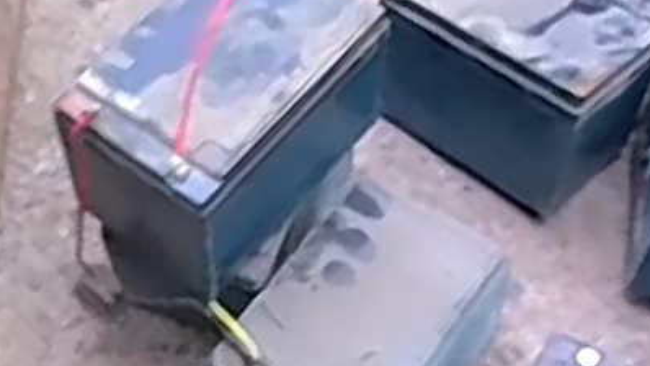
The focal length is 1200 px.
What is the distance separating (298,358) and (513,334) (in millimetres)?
177

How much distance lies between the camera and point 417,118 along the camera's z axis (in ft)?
2.615

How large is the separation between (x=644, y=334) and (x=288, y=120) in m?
0.286

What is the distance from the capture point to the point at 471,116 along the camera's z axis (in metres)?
0.761

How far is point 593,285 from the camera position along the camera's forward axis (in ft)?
2.459

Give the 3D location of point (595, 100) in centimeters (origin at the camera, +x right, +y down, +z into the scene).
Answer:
(15.4, -4.7, 70.2)

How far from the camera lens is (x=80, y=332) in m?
0.733

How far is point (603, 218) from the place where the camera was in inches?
30.54

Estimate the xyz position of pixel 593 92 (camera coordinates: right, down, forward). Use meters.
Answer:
(0.153, -0.052, 0.701)

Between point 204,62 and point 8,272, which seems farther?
point 8,272

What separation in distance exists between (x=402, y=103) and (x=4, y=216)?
272 millimetres

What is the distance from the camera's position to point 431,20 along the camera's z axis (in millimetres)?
740

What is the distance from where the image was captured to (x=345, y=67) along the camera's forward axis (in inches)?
23.45

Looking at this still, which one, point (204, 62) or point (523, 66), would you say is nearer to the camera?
point (204, 62)

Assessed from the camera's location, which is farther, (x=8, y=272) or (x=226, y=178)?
(x=8, y=272)

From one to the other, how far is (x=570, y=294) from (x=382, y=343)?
0.599 feet

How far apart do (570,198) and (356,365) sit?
226mm

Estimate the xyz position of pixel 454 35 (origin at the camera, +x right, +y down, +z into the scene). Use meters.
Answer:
(0.078, -0.089, 0.734)

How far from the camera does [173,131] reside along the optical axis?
1.856 feet

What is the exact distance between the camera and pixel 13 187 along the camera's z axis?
790 mm

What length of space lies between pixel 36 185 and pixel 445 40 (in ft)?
0.933
